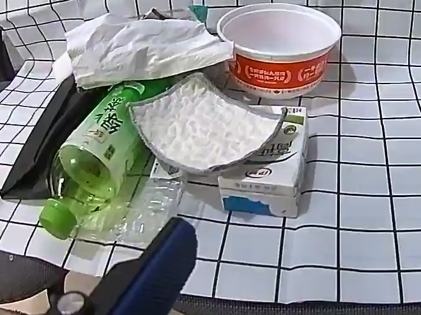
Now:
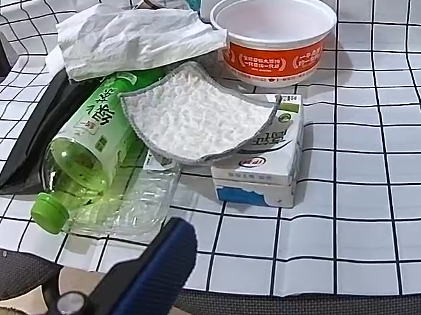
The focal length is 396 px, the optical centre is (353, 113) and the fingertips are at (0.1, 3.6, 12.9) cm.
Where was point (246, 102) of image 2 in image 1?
[252, 113]
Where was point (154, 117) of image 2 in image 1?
[162, 127]
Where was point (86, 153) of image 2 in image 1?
[94, 161]
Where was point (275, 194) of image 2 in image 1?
[280, 205]
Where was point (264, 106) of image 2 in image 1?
[270, 117]
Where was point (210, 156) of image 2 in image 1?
[217, 166]
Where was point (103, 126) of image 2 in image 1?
[112, 135]
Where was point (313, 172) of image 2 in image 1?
[318, 183]
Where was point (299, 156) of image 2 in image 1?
[304, 167]
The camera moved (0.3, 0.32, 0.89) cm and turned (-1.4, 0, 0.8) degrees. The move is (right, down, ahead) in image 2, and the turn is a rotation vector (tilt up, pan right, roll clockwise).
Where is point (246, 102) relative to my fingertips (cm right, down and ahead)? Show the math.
Match in image 1: (252, 113)
Lens distortion: small
With the camera's turn undone = (252, 113) rotated by (1.4, 0, -0.8) degrees = (252, 105)
Shift in x = 252 - 246 = 6 px, too small to triangulate
Depth: about 35.3 cm
Right of the camera: about -9.8 cm
Down from the camera: about -1.0 cm
Offset = (right, down, depth) - fingertips = (-9.8, -1.0, 35.3) - (0.1, 3.6, 12.9) = (-9.9, -4.6, 22.4) cm
Between the fingers? no
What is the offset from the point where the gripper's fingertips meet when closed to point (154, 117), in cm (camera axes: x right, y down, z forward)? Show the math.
Match in image 1: (162, 127)
Lens distortion: too large to triangulate
Depth: about 32.3 cm
Right of the camera: about -17.8 cm
Down from the camera: about 0.4 cm
Offset = (right, down, depth) - fingertips = (-17.8, 0.4, 32.3) - (0.1, 3.6, 12.9) = (-17.9, -3.2, 19.4) cm
Between the fingers? no
